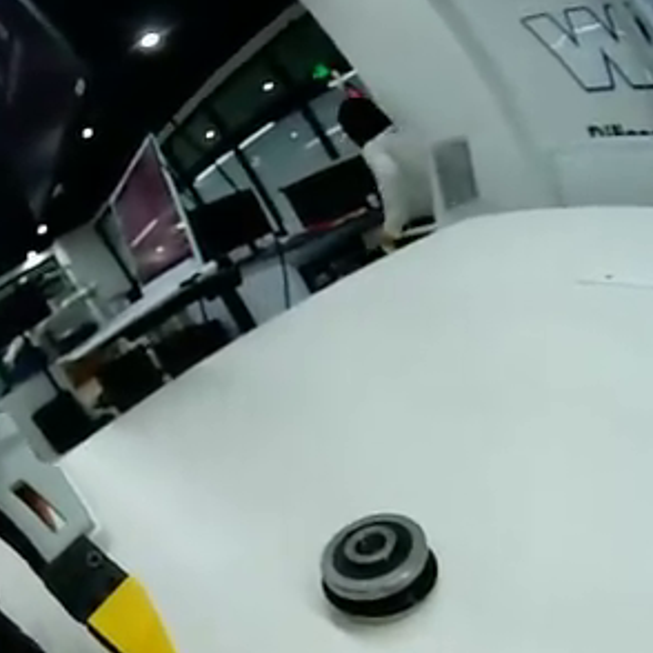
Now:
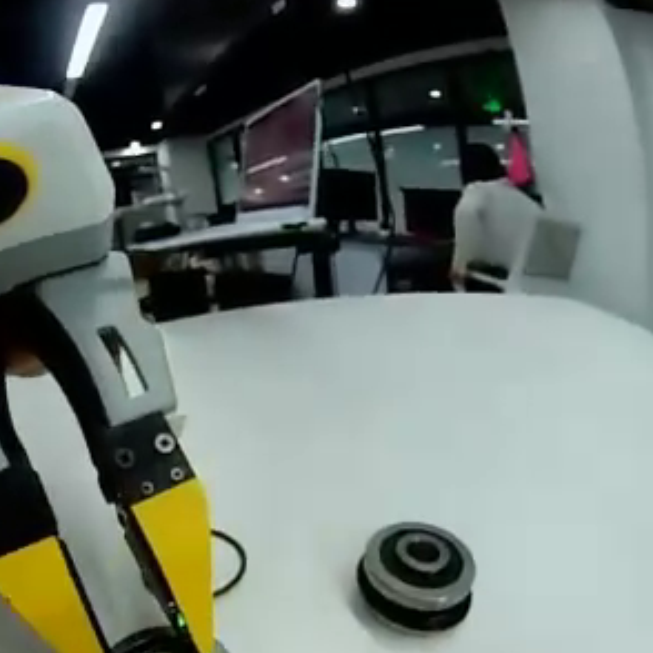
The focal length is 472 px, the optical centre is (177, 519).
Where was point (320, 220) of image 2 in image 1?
[210, 265]
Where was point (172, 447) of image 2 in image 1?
[100, 560]
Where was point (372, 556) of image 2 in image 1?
[327, 569]
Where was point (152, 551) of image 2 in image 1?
[118, 649]
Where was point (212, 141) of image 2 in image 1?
[97, 223]
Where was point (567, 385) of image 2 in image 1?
[483, 306]
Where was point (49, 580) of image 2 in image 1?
out of view
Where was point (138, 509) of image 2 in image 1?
[94, 620]
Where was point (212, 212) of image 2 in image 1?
[127, 289]
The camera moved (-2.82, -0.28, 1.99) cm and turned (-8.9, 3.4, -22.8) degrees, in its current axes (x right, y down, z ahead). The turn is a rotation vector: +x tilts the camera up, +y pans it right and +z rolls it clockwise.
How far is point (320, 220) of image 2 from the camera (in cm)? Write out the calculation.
Same point in image 1: (210, 265)
Lens distortion: too large to triangulate
Estimated depth ≈ 53.8 cm
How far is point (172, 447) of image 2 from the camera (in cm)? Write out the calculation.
Same point in image 1: (100, 560)
Lens distortion: small
Corrected for the turn = (100, 560) rotated by (8.9, -3.4, 22.8) degrees = (76, 449)
Disparity in x = 76 − 172 = -96 px
Pixels from centre = 76 − 177 = -101 px
Depth = (focal length × move right − pixels from centre × move ahead) / disparity = (472 × (-2.82) − (-101) × 1.99) / (-96) = (-1331.04 − (-200.99)) / (-96) = -1130.05 / (-96) = 11.8 cm
